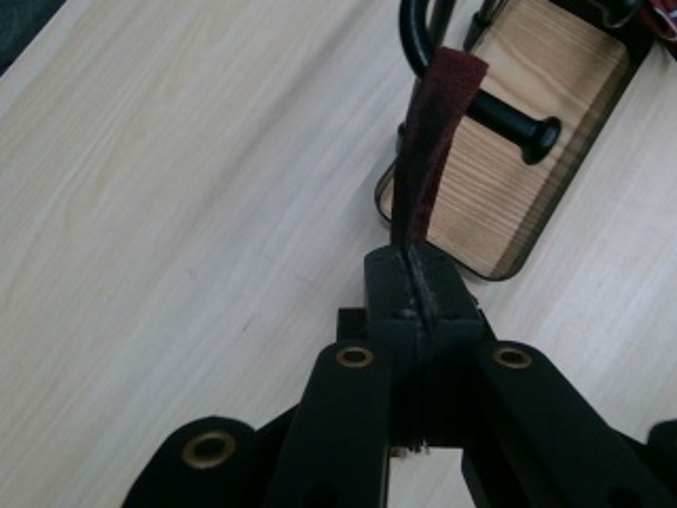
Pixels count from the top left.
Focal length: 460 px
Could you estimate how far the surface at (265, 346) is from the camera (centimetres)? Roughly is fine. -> Roughly 30cm
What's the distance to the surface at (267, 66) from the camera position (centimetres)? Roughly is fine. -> Roughly 33cm
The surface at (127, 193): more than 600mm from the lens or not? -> No
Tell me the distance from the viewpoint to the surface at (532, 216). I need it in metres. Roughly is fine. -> Roughly 0.29m
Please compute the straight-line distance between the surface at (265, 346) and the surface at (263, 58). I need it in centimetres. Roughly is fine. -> Roughly 20cm
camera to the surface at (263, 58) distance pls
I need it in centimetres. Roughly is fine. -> Roughly 33cm
